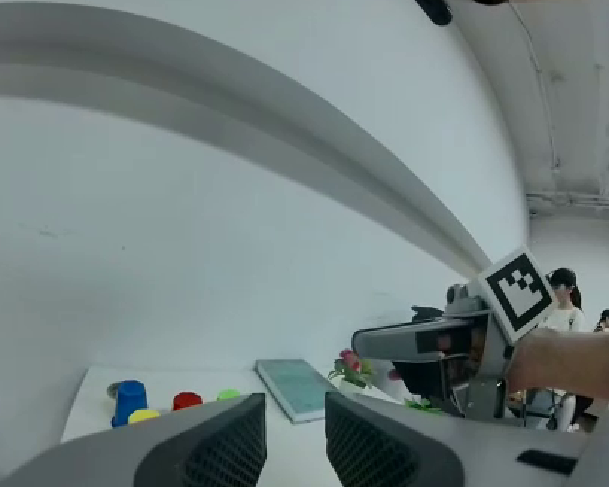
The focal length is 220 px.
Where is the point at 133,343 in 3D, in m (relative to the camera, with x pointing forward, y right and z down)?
(0.413, -0.406, 0.219)

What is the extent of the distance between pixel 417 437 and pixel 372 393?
2.208 ft

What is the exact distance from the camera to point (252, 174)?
58.3cm

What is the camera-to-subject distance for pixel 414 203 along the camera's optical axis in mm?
954

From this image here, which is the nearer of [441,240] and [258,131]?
[258,131]

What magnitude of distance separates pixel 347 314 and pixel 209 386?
0.532m

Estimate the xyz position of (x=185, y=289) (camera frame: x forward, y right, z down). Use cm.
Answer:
(48.8, -28.5, 10.3)

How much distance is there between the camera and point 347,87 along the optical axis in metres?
0.545

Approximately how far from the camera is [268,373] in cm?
52.6

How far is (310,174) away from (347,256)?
30.1 centimetres

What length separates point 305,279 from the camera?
0.682 meters

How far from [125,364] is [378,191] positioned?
38.53 inches

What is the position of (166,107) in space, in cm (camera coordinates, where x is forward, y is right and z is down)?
(45.5, -31.6, -33.2)

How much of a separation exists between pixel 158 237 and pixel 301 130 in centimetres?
48.8

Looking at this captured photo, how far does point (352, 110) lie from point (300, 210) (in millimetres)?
304

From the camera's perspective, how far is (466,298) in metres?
0.186

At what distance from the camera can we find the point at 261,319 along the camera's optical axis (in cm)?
60.0

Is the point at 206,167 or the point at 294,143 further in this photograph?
the point at 294,143

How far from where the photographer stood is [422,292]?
1102mm

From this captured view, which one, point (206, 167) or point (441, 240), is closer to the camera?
point (206, 167)

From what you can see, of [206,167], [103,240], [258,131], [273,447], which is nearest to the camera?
[273,447]

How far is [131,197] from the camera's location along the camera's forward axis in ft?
1.392

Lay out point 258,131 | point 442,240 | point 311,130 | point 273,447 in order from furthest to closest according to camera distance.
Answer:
point 442,240
point 311,130
point 258,131
point 273,447
